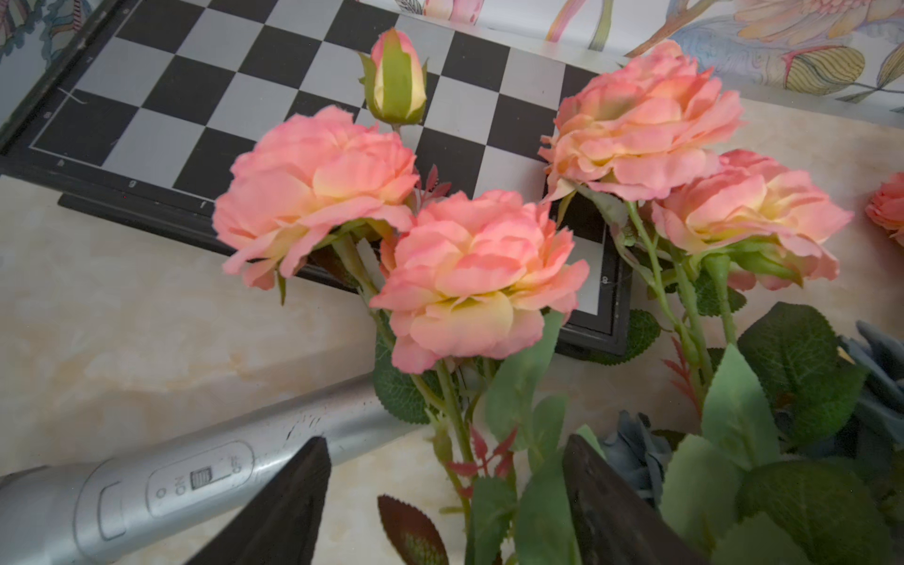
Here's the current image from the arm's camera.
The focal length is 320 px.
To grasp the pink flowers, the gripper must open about 6.1 cm.
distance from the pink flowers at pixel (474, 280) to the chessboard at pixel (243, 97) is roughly 16.7 cm
